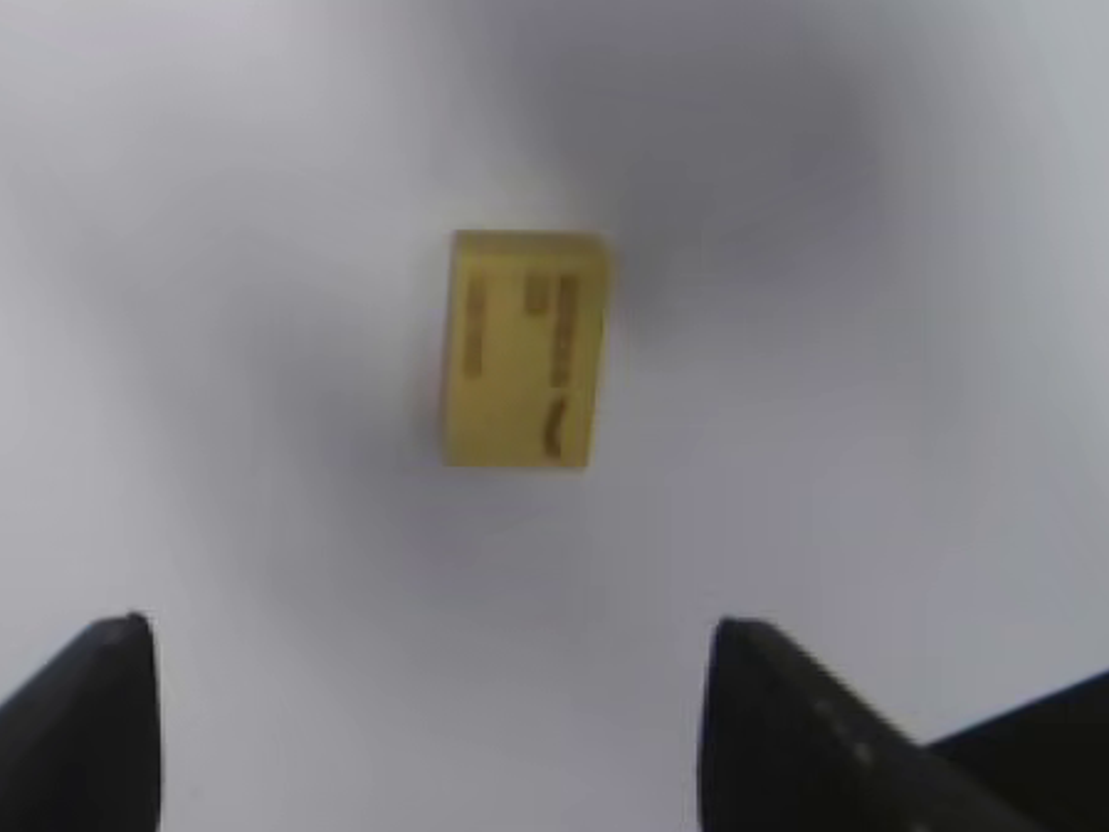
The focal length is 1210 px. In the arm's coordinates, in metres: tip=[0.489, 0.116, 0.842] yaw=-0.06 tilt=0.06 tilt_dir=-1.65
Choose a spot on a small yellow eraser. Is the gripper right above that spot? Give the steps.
Small yellow eraser: pixel (532, 292)
Spot straight below the gripper: (421, 407)
Offset right in the picture ≈ 0.015 m
Offset up in the picture ≈ 0.022 m
Picture right, in the arm's axes = (cos(yaw), sin(yaw)) = (cos(-0.06), sin(-0.06)) = (0.998, -0.060)
Picture up, in the arm's axes = (-sin(yaw), cos(yaw)) = (0.060, 0.998)
Move = offset right * picture right + offset up * picture up = 0.015 * (0.998, -0.060) + 0.022 * (0.060, 0.998) = (0.016, 0.021) m
Target = tip + move = (0.489, 0.116) + (0.016, 0.021) = (0.505, 0.137) m
Length of the move = sqrt(0.016^2 + 0.021^2) = 0.026 m
Lined up (within 0.02 m)? 0.026 >= 0.02, so no
